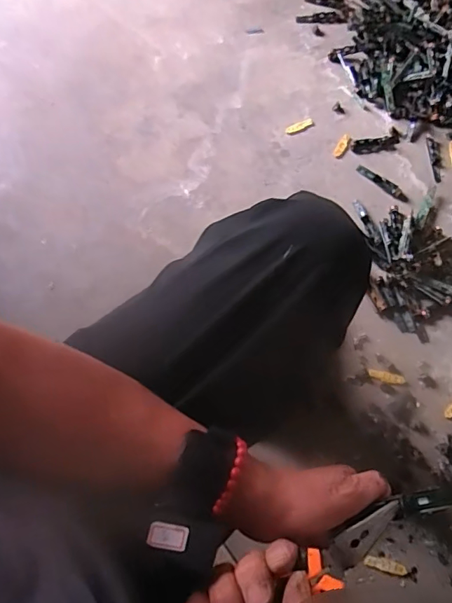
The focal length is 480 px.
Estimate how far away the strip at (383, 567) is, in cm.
73.3
